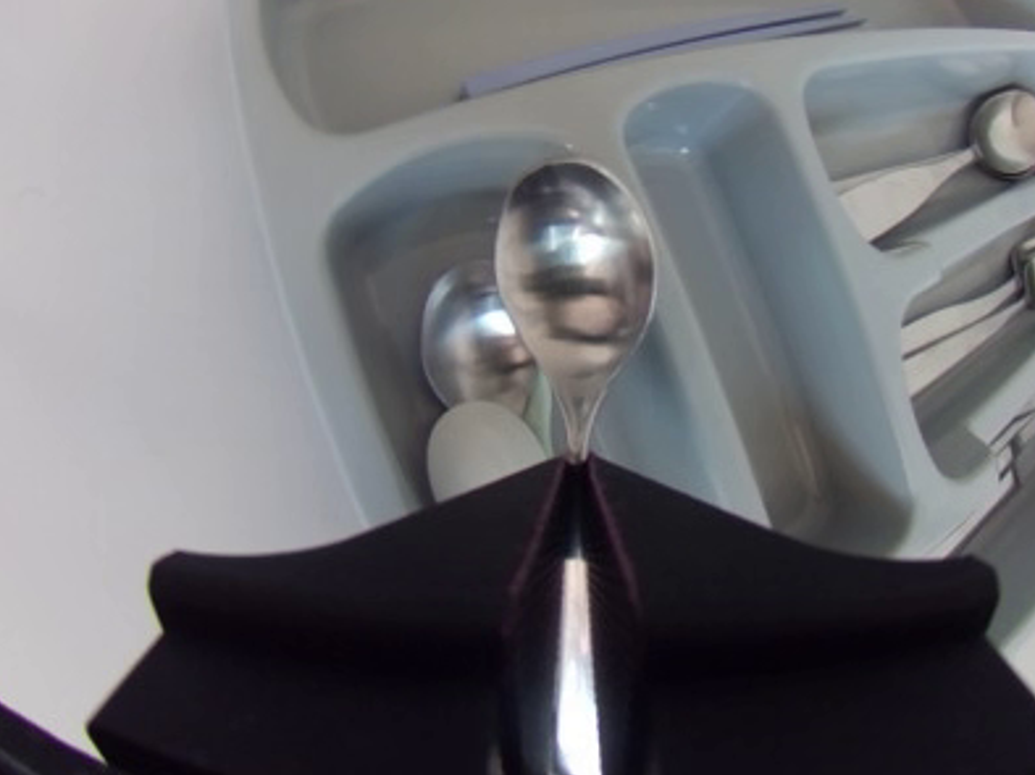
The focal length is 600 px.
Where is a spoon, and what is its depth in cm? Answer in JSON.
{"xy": [573, 240], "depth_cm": 9.2}
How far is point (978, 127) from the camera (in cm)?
22.7
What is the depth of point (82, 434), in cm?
11.0
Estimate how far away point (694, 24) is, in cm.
18.8
